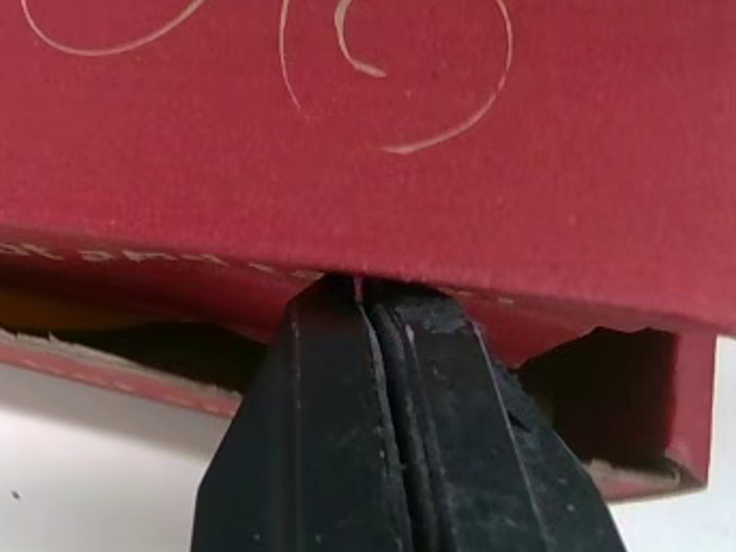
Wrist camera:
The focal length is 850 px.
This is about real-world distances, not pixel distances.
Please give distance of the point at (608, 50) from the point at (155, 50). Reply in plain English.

The distance separating the point at (608, 50) and the point at (155, 50) is roughly 0.053m.

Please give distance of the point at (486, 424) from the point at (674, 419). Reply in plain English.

The distance separating the point at (486, 424) and the point at (674, 419) is roughly 0.044m.

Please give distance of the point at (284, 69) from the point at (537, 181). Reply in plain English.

The distance separating the point at (284, 69) and the point at (537, 181) is roughly 0.032m.

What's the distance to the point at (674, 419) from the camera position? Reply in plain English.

The point at (674, 419) is at a depth of 0.105m.

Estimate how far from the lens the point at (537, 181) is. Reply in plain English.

Relative to the camera, the point at (537, 181) sits at a depth of 0.089m.

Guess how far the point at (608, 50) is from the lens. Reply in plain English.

Looking through the camera, the point at (608, 50) is about 0.096m away.

